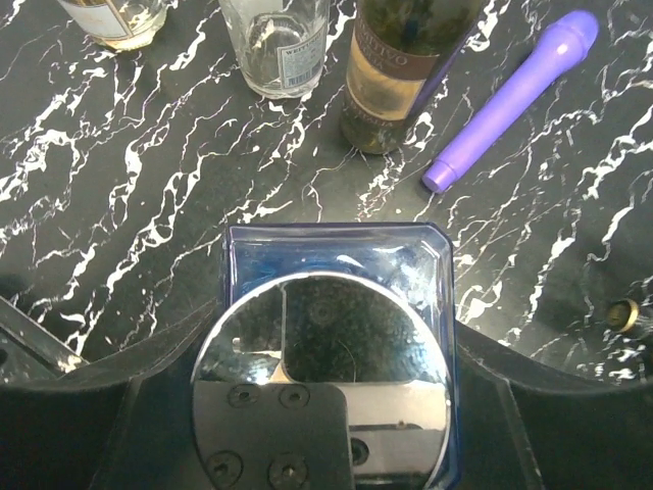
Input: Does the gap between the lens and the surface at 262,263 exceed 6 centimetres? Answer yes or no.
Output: Yes.
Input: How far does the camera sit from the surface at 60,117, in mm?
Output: That's 396 millimetres.
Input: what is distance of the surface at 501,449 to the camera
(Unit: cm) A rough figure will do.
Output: The camera is 7 centimetres from the surface at 501,449.
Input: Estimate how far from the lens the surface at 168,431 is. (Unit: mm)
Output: Estimated at 81 millimetres.
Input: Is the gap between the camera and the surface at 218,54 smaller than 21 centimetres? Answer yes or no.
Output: No.
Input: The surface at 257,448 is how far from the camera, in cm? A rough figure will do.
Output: Looks like 7 centimetres.
